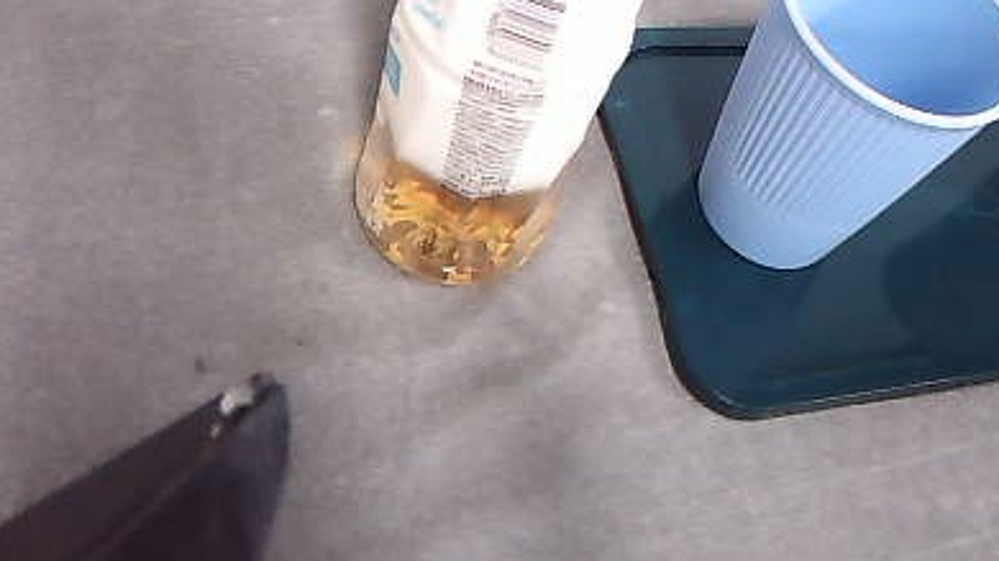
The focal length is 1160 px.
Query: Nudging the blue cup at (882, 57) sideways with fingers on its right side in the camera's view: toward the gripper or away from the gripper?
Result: toward the gripper
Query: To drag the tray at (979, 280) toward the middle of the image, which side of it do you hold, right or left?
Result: left
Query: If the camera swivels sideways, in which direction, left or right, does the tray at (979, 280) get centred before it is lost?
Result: right
